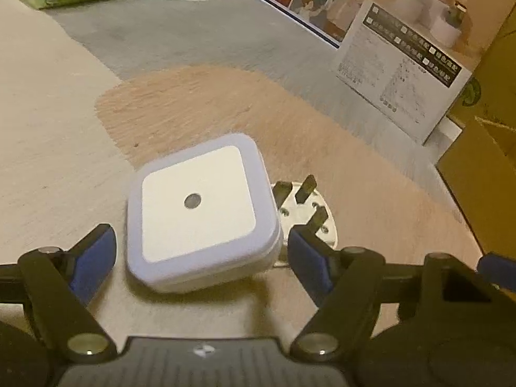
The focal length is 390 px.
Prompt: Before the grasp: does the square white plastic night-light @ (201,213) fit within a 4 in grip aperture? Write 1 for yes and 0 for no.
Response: 1

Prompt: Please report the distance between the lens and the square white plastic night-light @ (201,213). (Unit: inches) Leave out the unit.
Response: 6.2

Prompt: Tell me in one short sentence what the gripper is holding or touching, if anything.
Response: It doesn't appear to be gripping anything yet, but its open fingers are on either side of a rounded square white object.

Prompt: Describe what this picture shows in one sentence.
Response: A gripper with dark fingers and blue pads is positioned around a rounded square white device on a pale, patchy surface, with a round piece with dark prongs beside it and a printed box and cardboard in the background.

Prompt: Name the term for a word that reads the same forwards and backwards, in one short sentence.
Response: A word that reads the same both ways is called a palindrome.

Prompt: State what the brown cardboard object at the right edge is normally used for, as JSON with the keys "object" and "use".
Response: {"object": "cardboard box", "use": "packing, storing or shipping items"}

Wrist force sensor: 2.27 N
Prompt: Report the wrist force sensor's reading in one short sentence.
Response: The wrist force sensor reads 2.27 N.

